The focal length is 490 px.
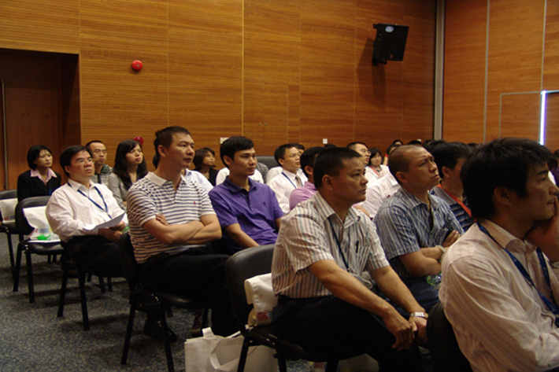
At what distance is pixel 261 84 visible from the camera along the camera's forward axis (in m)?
8.85

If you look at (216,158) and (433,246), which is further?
(216,158)

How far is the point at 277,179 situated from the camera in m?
4.64

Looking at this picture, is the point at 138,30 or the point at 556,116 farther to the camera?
the point at 556,116

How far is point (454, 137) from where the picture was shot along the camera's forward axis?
11094 millimetres

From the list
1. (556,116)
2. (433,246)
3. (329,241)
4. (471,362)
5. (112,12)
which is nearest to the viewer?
(471,362)

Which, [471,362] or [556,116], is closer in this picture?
[471,362]

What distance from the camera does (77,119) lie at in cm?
721

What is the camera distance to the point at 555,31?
9.43 meters

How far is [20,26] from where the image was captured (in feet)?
21.7

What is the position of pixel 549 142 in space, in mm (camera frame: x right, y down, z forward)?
(5318, -854, 9594)

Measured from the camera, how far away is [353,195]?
2.02 m

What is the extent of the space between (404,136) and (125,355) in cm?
921

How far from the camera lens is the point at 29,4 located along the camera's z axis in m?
6.65

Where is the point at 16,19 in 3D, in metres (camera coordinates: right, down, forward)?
(-3.55, -2.25, 6.57)

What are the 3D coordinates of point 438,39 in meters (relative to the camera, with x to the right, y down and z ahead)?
(3.65, -3.35, 11.14)

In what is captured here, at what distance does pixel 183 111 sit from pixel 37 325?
515 cm

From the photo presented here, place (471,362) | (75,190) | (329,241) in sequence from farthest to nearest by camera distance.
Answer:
(75,190), (329,241), (471,362)

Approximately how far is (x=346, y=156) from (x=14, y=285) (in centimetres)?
342

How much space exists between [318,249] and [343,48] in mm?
8709

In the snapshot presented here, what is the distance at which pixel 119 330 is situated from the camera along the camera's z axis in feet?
10.8

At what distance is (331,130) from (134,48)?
4.15 m

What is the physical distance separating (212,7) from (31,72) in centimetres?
304
